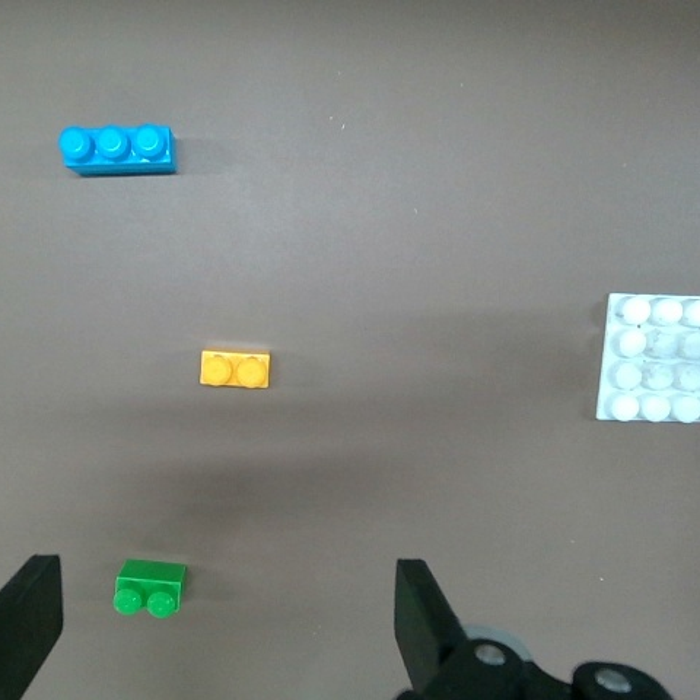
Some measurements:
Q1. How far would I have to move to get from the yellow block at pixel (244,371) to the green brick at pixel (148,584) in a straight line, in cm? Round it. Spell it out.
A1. Twenty-three centimetres

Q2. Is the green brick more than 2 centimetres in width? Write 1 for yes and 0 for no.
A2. 1

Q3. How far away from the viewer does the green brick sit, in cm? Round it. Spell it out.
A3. Fifty-five centimetres

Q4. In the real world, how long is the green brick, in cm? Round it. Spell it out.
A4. Seven centimetres

